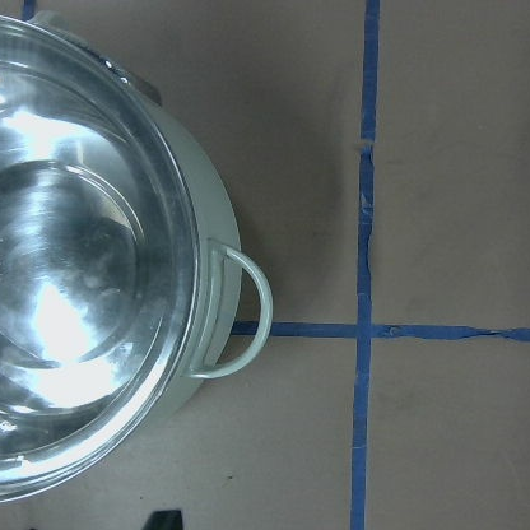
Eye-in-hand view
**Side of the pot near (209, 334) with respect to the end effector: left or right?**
Left.

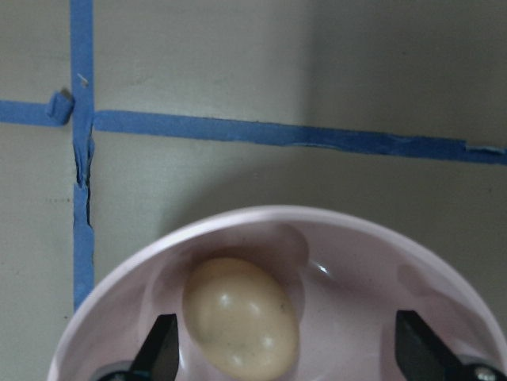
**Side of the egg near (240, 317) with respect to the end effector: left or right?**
Left.

